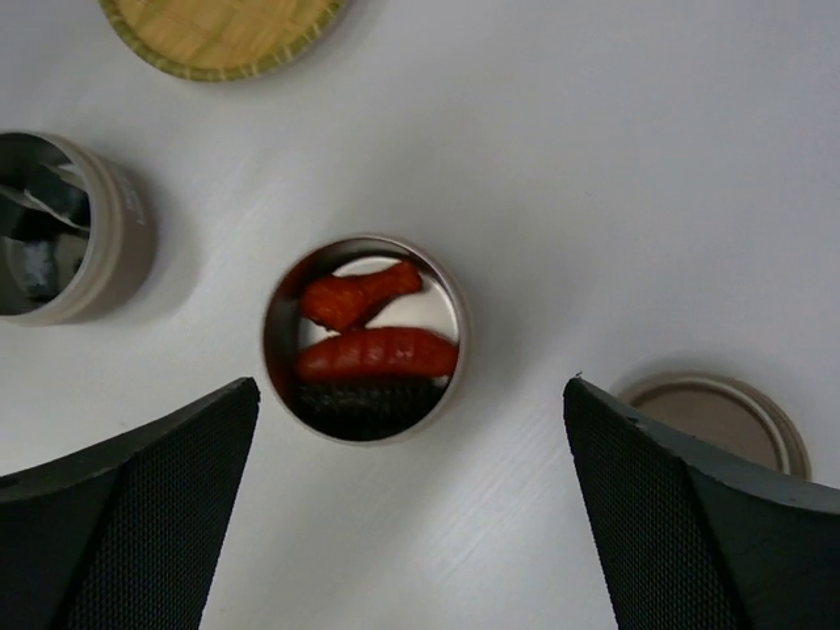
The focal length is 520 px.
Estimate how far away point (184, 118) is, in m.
0.337
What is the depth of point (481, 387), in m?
0.314
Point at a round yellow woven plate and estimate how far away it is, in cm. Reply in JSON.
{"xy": [197, 40], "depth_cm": 32.3}
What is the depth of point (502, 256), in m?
0.313
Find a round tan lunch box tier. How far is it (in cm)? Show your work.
Pixel: (718, 410)
Opposite edges: (647, 378), (805, 447)
Span in pixels = √((805 − 647)² + (447 − 378)²) = 172 px
Actual span ≈ 9.2 cm
Depth = focal length × actual span / span in pixels = 520 × 9.2 / 172 = 27.8 cm
